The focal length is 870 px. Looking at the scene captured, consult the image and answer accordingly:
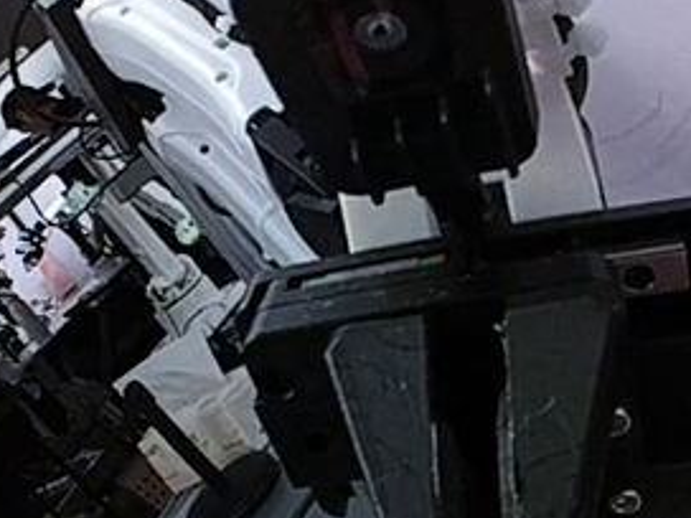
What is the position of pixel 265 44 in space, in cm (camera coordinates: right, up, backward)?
(-1.1, 2.9, -11.6)

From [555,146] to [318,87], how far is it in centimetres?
6.1

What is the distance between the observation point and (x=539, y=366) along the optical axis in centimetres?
13.5

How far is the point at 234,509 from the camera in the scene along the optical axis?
77.7 centimetres

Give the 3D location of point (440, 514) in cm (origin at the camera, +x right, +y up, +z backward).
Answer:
(1.4, -3.8, -12.6)

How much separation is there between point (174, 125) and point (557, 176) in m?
0.335

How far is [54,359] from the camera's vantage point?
302.7 centimetres

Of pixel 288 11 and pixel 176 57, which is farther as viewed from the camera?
pixel 176 57

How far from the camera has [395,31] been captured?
0.114 meters

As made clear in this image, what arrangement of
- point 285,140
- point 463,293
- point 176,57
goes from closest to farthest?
1. point 463,293
2. point 285,140
3. point 176,57

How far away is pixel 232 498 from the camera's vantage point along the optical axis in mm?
796

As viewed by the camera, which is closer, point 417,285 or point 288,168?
point 417,285

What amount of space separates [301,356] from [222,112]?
216 millimetres

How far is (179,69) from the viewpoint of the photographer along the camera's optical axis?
38.4 cm

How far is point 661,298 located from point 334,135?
72 mm

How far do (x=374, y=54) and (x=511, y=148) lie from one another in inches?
1.04

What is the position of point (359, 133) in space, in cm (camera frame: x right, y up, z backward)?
(0.2, 1.9, -13.0)

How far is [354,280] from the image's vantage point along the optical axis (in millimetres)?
172

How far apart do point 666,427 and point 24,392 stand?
2.781m

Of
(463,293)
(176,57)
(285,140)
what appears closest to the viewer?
(463,293)

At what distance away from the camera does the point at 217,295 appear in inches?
54.19

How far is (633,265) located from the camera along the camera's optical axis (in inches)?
6.15

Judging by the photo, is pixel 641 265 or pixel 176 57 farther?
pixel 176 57
